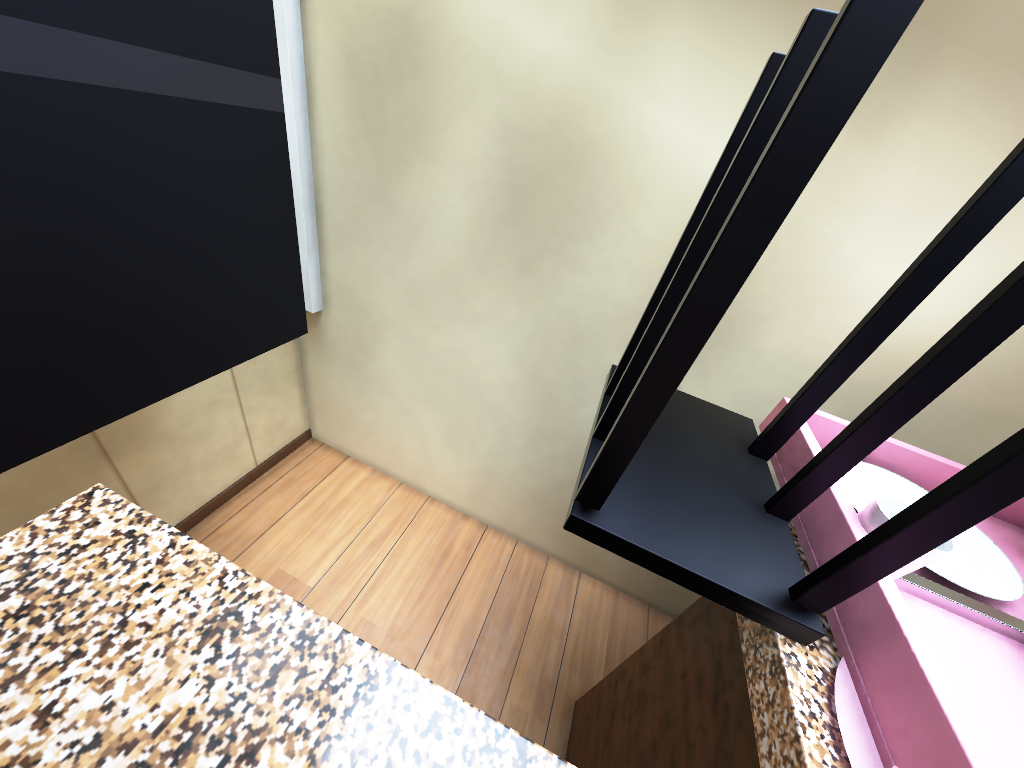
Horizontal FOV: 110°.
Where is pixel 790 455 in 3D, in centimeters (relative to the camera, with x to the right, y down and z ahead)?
(43.8, 11.2, 56.5)

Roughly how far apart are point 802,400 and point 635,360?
270mm

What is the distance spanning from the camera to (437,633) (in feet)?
3.554

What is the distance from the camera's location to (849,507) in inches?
17.30

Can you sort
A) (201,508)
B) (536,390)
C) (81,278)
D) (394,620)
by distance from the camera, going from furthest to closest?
(201,508), (394,620), (536,390), (81,278)

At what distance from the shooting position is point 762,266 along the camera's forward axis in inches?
27.18

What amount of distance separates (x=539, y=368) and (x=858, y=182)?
2.267 ft

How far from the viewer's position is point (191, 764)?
22.0 cm

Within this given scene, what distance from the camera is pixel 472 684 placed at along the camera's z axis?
3.302 ft

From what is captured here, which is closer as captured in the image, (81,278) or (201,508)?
(81,278)

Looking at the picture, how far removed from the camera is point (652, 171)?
679 mm

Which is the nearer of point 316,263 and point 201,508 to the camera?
point 316,263

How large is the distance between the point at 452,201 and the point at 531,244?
0.213m

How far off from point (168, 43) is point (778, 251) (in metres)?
0.906

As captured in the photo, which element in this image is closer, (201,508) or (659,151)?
(659,151)

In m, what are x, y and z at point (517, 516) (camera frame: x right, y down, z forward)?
(0.020, 0.486, 1.317)

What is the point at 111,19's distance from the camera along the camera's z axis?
12.81 inches

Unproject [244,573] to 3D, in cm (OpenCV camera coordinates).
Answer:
(-22.7, 16.1, 30.5)

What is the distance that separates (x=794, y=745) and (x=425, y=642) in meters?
1.007

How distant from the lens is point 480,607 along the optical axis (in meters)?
1.168

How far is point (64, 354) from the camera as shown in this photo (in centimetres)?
38.5

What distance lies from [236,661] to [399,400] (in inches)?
39.50

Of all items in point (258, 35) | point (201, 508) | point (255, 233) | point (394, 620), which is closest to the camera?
point (258, 35)
